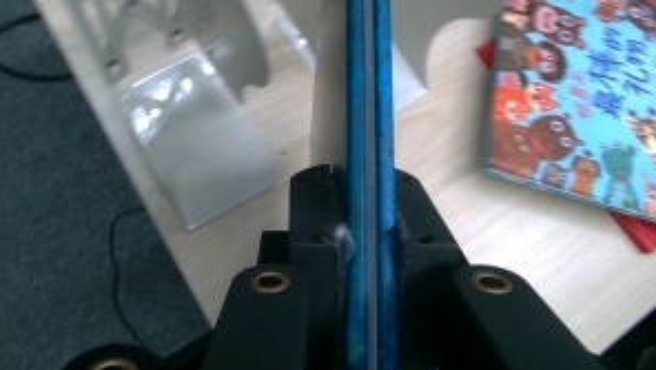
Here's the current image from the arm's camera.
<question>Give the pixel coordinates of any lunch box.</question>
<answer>No lunch box in view, so I can't say.</answer>
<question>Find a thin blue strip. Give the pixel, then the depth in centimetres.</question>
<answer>[360, 131], 8.4 centimeters</answer>
